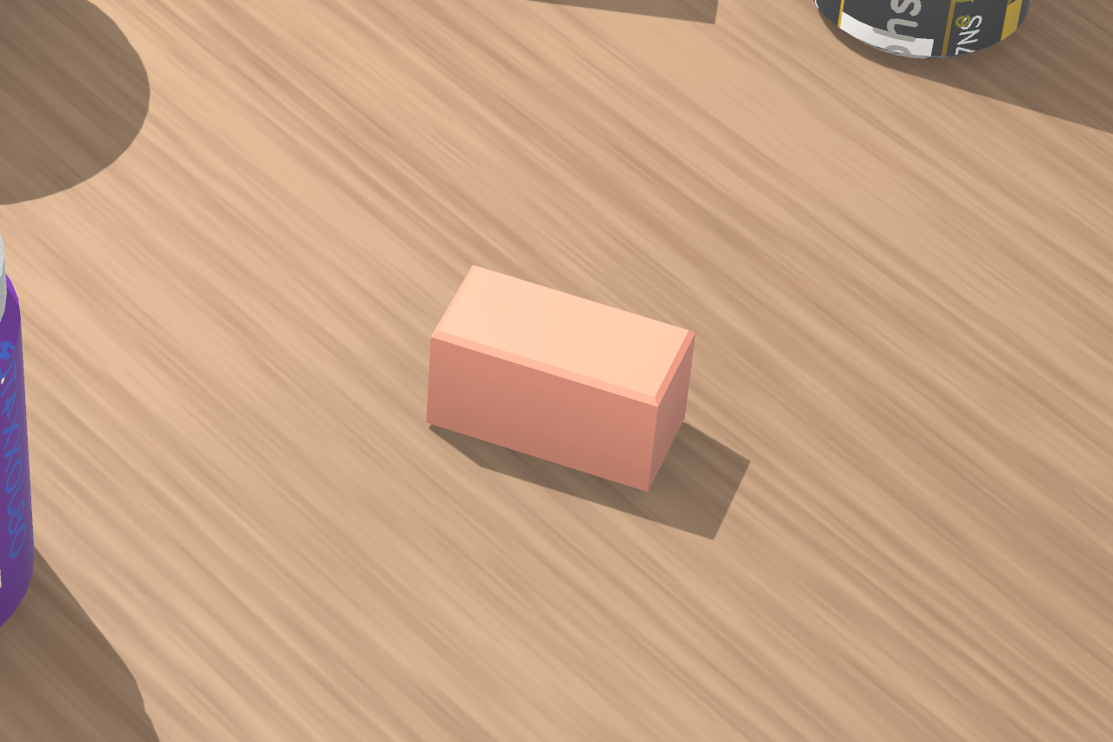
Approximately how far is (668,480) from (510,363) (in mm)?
49

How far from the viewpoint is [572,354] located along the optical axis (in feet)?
2.73

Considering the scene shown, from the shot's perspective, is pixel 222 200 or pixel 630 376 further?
pixel 222 200

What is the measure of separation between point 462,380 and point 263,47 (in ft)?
0.50

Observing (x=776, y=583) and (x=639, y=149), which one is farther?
(x=639, y=149)

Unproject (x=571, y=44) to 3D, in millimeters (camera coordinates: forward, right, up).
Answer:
(959, 4, 87)

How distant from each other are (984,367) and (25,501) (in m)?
0.24

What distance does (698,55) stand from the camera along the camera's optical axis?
95.9 cm

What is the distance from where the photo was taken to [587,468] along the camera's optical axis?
84.5cm

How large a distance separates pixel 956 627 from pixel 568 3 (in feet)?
0.77

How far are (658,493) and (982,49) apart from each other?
19.2 cm

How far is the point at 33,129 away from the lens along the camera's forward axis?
922 mm

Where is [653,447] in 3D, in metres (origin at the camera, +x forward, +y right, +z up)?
(0.832, 0.022, -0.018)

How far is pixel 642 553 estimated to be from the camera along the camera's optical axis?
831mm

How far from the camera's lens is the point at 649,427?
82.8cm

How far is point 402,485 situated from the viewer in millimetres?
841

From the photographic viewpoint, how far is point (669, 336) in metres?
0.84

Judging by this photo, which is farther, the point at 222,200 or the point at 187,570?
the point at 222,200

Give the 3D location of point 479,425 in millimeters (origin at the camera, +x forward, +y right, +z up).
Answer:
(848, -18, -13)

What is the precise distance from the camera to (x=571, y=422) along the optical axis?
0.84 metres

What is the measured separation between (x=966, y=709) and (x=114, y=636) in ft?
0.63
